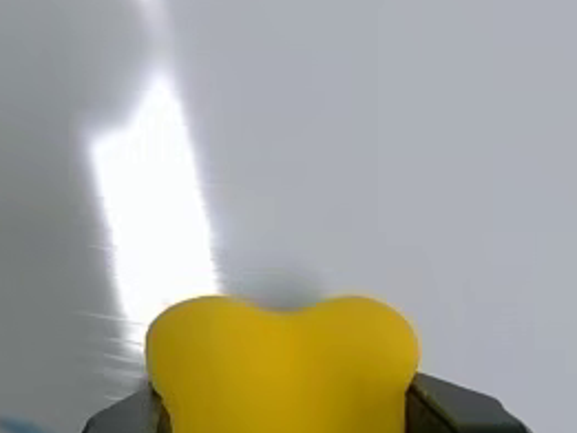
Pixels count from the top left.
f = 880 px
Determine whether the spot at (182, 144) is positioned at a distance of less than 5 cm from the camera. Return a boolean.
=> false
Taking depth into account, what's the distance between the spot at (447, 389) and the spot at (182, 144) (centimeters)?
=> 5.5 cm
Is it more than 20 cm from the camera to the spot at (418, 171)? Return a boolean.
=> false
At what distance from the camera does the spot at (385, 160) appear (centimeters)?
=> 13.4 cm
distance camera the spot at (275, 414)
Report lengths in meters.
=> 0.091 m
